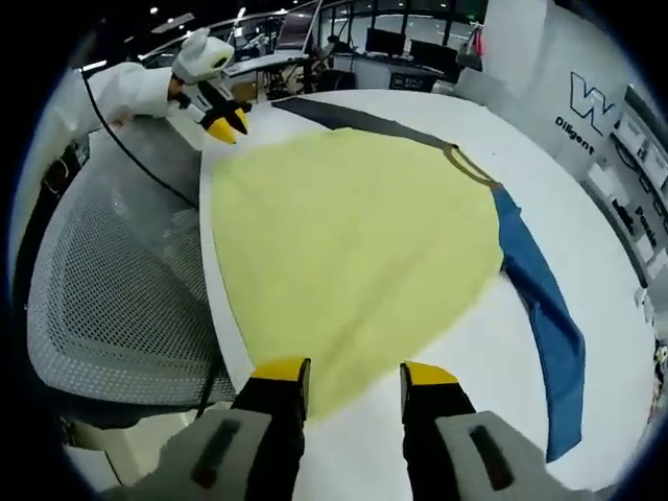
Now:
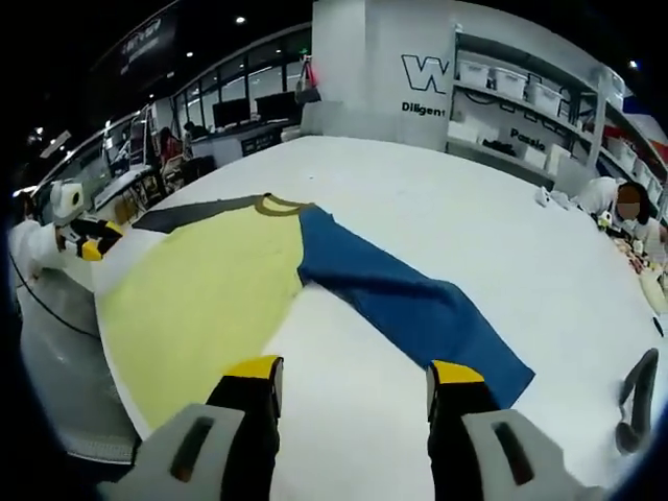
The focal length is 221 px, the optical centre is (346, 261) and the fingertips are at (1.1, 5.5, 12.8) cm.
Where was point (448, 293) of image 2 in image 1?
[578, 340]
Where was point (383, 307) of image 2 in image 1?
[544, 328]
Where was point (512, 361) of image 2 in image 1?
[577, 423]
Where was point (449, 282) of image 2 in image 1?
[581, 331]
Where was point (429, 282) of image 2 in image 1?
[571, 322]
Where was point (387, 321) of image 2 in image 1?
[544, 344]
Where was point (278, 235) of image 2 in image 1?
[471, 198]
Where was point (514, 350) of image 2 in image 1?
[583, 414]
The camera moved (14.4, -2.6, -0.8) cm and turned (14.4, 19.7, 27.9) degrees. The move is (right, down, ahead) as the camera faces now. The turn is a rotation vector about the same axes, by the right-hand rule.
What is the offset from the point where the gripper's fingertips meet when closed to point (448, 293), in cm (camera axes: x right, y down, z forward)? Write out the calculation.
Match in image 1: (578, 340)
Lens distortion: too large to triangulate
Depth by eye ≈ 23.6 cm
Right of the camera ≈ 11.9 cm
Down from the camera ≈ 3.8 cm
Offset = (right, down, depth) − fingertips = (11.9, 3.8, 23.6) − (1.1, 5.5, 12.8) = (10.8, -1.7, 10.8) cm
Would closing now pinch that exact spot? no
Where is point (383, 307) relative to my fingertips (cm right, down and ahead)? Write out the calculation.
Match in image 1: (544, 328)
Lens distortion: too large to triangulate
Depth by eye ≈ 23.4 cm
Right of the camera ≈ 4.0 cm
Down from the camera ≈ 5.0 cm
Offset = (right, down, depth) − fingertips = (4.0, 5.0, 23.4) − (1.1, 5.5, 12.8) = (2.9, -0.5, 10.6) cm
Would closing now pinch that exact spot? no
